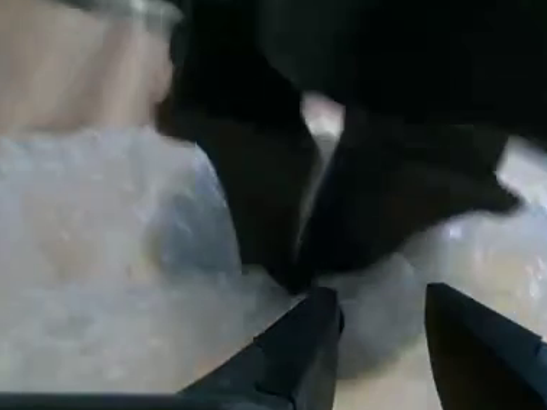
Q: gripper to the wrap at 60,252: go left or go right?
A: left
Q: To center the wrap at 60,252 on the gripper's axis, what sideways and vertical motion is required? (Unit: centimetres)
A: 14.7 left, 3.4 down
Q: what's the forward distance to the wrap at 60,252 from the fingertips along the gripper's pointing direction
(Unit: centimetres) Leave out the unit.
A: 11.3
